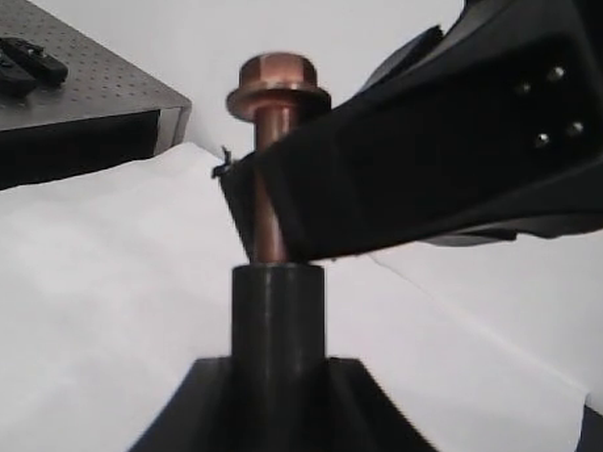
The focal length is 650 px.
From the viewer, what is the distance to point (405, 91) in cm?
12.8

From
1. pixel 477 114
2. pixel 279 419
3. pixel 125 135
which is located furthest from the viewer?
pixel 125 135

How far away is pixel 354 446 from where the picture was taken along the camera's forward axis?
87mm

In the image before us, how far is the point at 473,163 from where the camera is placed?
0.131 m

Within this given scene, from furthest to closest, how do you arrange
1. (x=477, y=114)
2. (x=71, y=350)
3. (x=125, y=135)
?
(x=125, y=135), (x=71, y=350), (x=477, y=114)

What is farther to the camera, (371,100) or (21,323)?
(21,323)

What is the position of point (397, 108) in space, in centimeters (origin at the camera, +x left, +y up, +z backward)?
(-1.9, 2.3, -12.7)

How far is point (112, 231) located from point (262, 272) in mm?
602

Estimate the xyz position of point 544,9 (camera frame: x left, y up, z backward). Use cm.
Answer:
(-4.6, 4.1, -12.7)

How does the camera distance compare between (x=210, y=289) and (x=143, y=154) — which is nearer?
(x=210, y=289)

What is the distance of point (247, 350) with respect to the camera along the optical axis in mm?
114

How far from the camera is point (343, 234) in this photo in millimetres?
127

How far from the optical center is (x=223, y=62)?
2.949ft

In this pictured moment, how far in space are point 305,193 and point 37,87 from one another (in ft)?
2.492

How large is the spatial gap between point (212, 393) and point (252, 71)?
0.063m

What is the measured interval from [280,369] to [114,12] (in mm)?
983

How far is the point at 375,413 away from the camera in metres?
0.094

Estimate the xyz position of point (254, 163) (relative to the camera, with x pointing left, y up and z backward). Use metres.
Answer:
(0.009, 0.012, -0.127)

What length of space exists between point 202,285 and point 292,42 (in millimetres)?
353

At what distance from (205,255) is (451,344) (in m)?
0.291

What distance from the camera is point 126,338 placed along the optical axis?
0.558 m

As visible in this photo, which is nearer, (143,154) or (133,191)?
(133,191)

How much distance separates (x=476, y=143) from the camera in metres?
0.132
